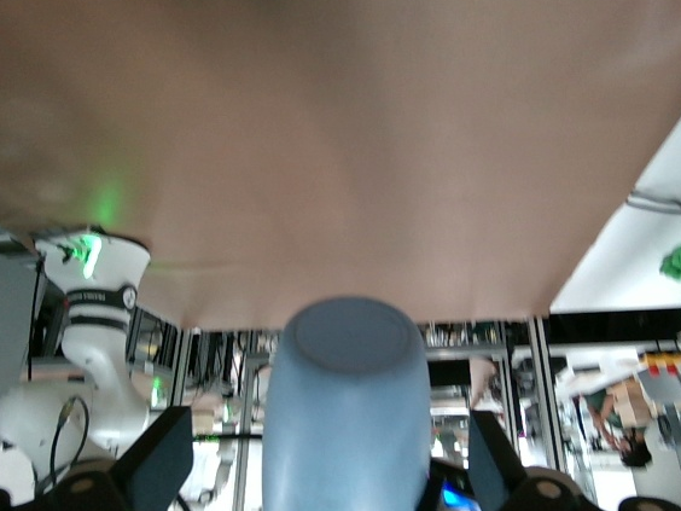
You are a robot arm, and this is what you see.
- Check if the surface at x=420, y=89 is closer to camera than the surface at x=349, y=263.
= yes
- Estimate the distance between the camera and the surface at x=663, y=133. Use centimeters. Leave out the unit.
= 63.5
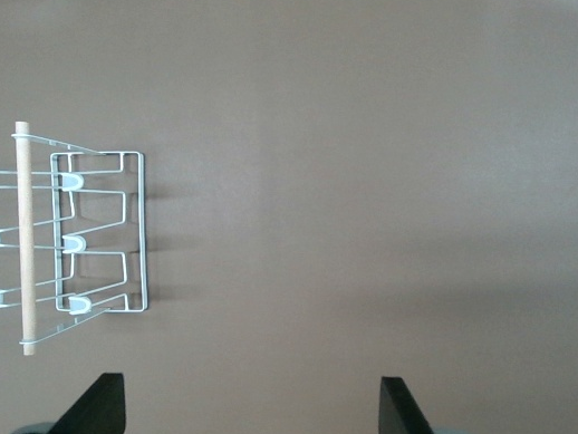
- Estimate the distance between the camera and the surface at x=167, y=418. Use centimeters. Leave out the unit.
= 61.5
